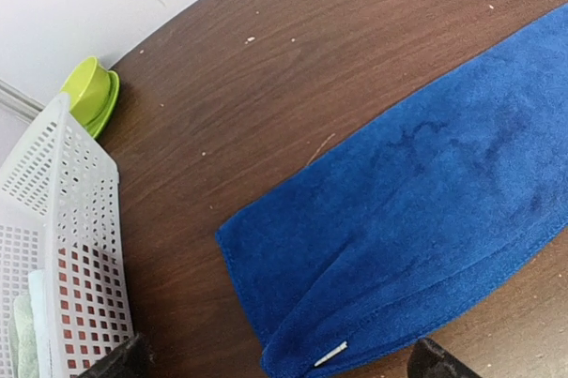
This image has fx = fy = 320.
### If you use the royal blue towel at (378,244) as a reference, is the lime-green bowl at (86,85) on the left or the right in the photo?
left

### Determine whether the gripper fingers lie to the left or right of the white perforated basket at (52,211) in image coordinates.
right

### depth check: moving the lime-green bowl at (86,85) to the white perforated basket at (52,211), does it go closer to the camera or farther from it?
closer

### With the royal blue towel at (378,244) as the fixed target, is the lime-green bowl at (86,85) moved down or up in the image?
down

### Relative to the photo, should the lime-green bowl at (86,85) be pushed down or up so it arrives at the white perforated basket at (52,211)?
down

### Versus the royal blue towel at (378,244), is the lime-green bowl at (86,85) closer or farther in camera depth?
farther

